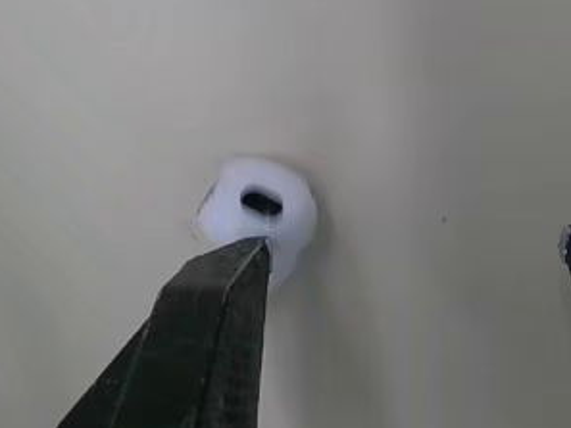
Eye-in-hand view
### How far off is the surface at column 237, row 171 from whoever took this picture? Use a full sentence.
Relative to the camera, the surface at column 237, row 171 sits at a depth of 0.123 m.

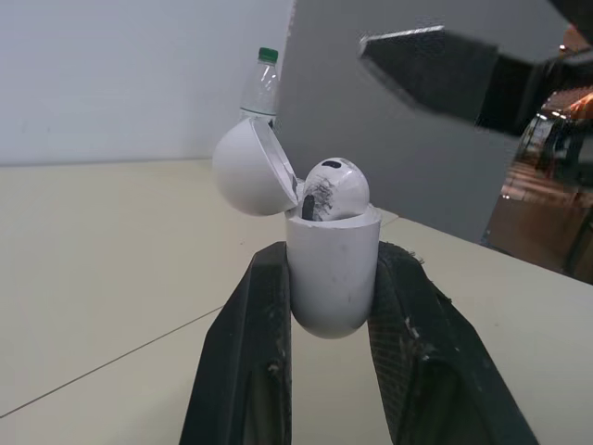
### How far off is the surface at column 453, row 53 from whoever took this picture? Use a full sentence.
Relative to the camera, the surface at column 453, row 53 sits at a depth of 0.112 m.

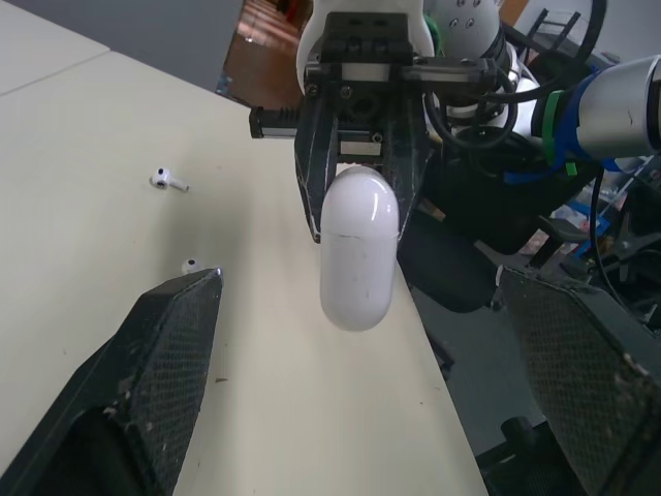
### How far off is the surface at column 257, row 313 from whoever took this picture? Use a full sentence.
Relative to the camera, the surface at column 257, row 313 sits at a depth of 0.273 m.

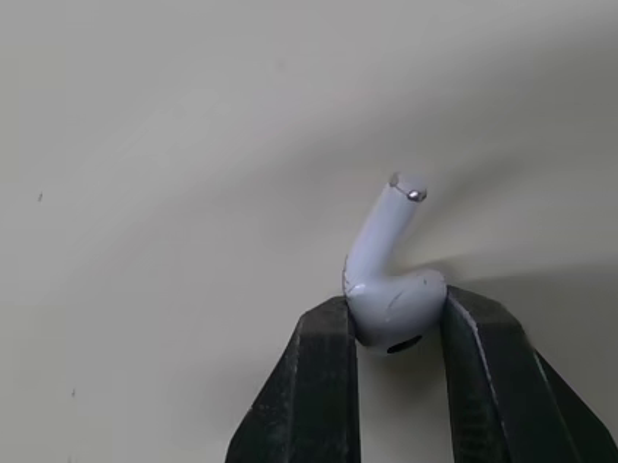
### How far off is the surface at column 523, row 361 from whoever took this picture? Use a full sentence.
Relative to the camera, the surface at column 523, row 361 sits at a depth of 0.070 m.

